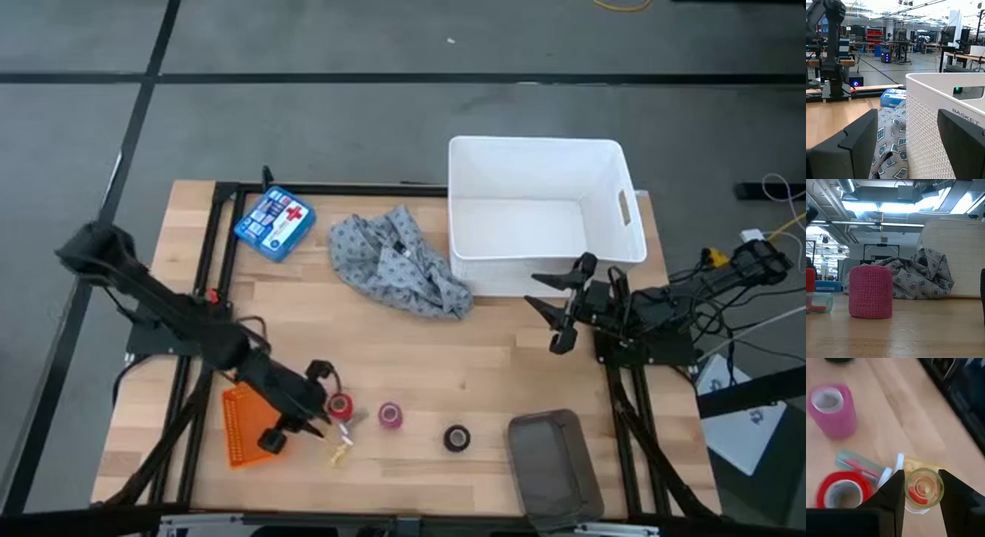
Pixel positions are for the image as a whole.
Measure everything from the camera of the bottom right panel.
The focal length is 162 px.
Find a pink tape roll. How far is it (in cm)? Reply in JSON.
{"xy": [833, 411], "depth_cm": 17.4}
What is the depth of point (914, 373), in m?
0.302
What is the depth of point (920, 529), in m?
0.187
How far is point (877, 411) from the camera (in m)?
0.249
